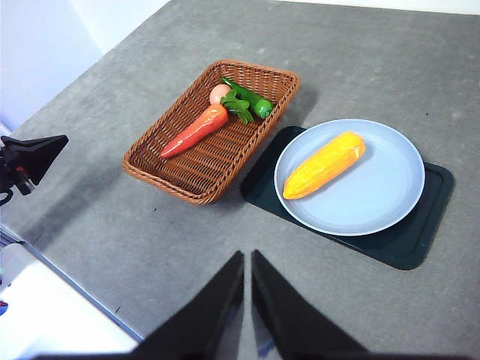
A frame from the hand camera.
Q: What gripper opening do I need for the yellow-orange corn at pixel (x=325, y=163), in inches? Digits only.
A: 1.7
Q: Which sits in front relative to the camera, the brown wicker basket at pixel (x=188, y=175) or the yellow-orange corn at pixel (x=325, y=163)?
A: yellow-orange corn
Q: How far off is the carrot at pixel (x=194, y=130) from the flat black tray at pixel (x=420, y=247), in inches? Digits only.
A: 14.8
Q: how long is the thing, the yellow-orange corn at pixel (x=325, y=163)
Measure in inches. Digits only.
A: 5.3
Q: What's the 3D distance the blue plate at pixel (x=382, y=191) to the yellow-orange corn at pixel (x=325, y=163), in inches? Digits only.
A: 3.3
